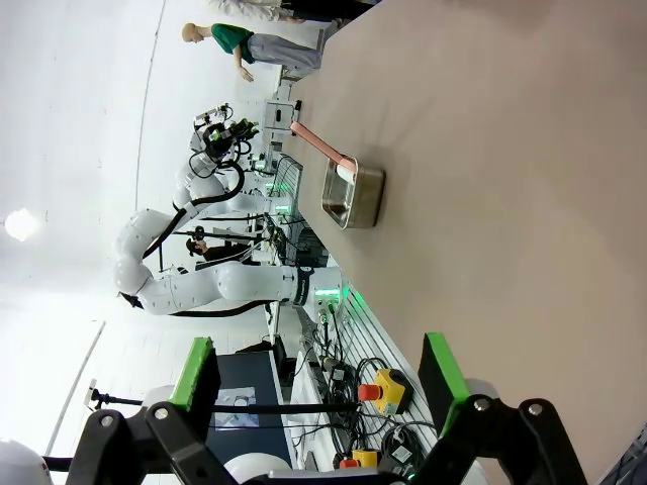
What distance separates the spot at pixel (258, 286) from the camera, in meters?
Roughly 1.081 meters from the viewpoint.
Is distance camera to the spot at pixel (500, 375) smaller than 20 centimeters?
No.
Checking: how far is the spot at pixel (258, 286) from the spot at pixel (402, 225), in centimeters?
approx 63.7 centimeters
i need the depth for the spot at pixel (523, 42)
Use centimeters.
Roughly 30.3 centimeters.
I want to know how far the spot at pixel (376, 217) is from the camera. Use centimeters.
63.4 centimeters from the camera.
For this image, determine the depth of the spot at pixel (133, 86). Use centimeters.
Roughly 320.6 centimeters from the viewpoint.
